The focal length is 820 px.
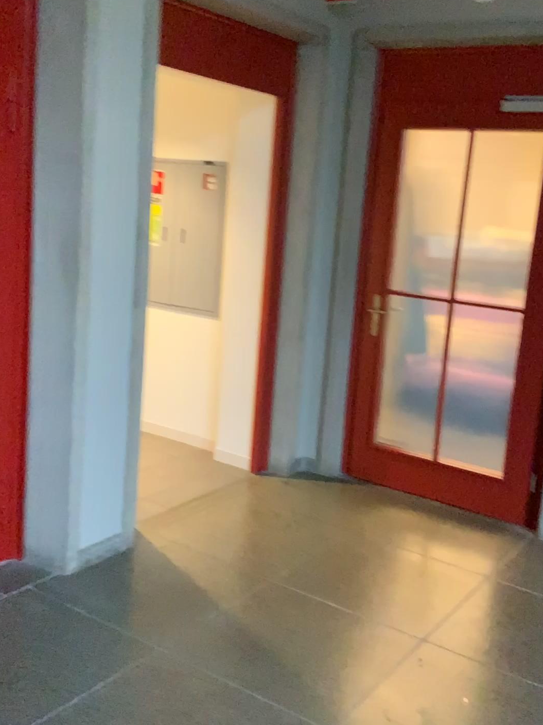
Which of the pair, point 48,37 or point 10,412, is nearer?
point 48,37

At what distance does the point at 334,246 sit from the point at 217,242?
680 mm

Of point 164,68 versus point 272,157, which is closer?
point 164,68

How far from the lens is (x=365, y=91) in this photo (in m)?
4.37

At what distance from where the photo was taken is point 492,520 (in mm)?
4194

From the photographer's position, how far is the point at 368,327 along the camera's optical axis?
181 inches

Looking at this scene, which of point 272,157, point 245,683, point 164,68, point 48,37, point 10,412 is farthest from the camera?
point 272,157

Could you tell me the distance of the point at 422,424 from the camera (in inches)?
177

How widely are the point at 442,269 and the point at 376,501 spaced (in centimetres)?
128

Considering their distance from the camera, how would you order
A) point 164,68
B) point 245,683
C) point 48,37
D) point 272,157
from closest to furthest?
point 245,683
point 48,37
point 164,68
point 272,157

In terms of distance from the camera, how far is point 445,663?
2887 millimetres

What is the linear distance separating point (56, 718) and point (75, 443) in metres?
1.13

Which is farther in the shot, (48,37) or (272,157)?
(272,157)

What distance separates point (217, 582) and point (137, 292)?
1.25 metres

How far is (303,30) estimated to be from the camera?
4.21 m

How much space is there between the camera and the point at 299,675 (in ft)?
9.11

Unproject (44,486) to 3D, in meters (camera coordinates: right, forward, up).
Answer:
(-0.91, 3.35, -0.49)

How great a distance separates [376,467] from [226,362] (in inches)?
40.7

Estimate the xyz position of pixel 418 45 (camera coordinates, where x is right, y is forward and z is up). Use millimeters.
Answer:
(756, 4133, 1623)

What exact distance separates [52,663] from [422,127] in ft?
10.0

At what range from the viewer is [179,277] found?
195 inches

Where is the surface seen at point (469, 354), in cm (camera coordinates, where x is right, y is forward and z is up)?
(103, 428, 4)

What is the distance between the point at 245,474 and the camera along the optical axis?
4.68m
